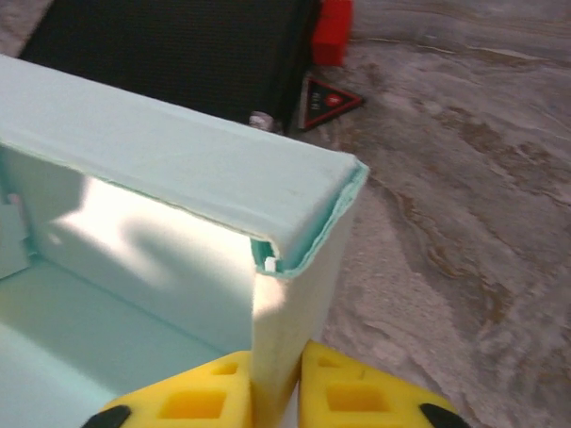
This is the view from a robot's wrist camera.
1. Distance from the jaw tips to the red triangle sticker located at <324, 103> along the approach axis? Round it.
About 12 inches
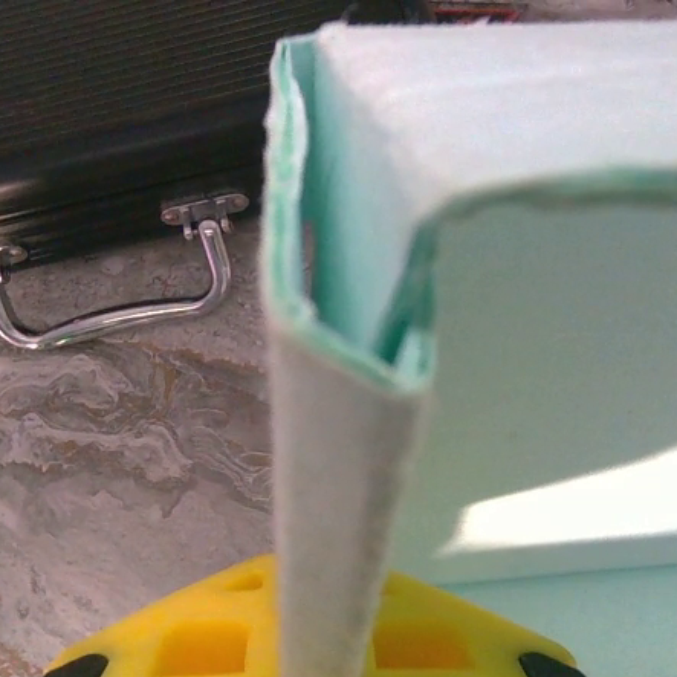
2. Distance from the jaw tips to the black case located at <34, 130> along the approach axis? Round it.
About 7 inches
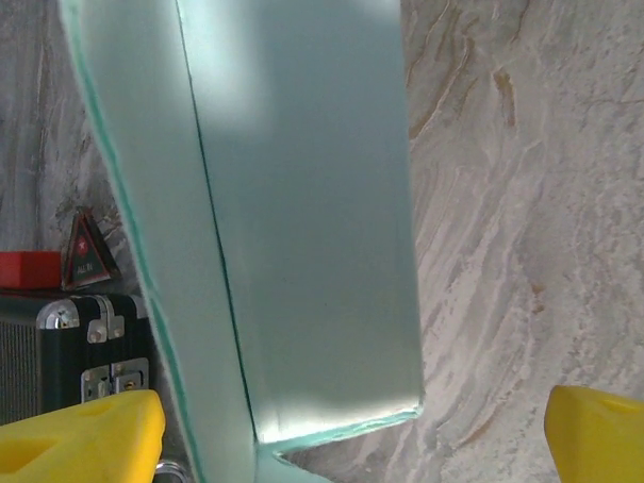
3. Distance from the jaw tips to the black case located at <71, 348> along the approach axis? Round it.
About 5 inches
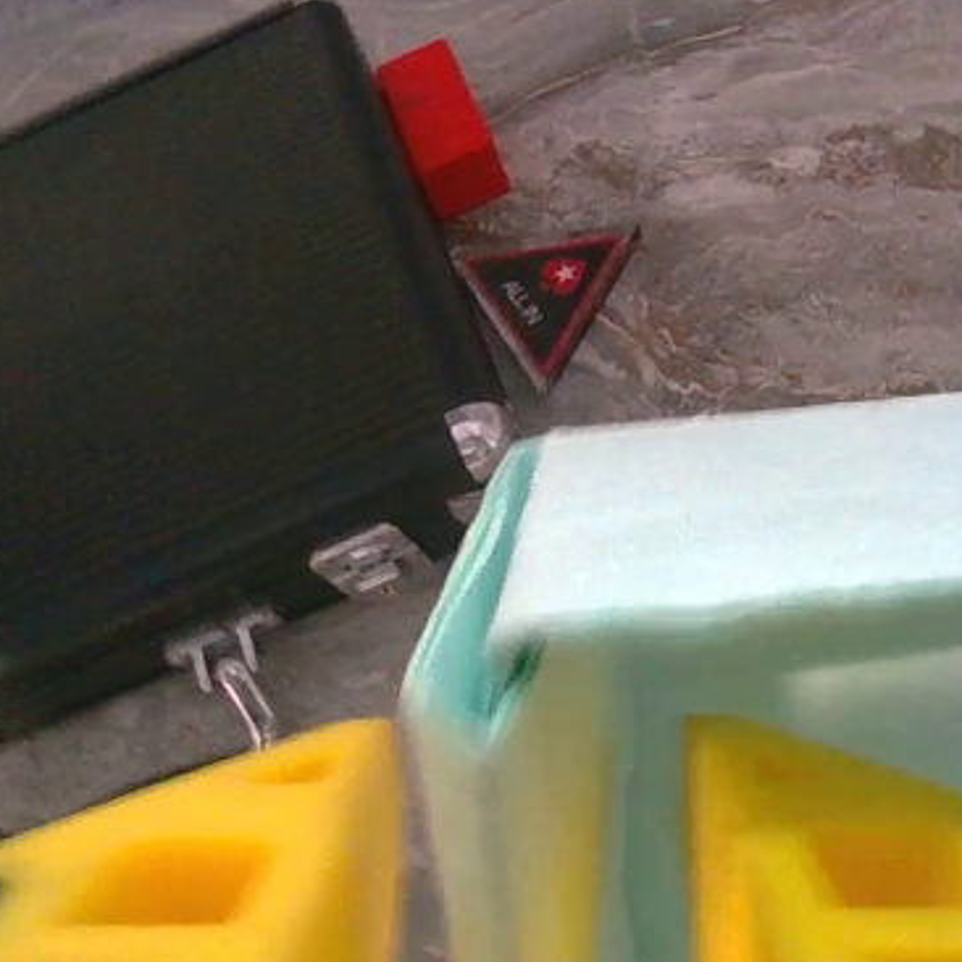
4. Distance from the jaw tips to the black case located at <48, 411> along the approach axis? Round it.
About 8 inches
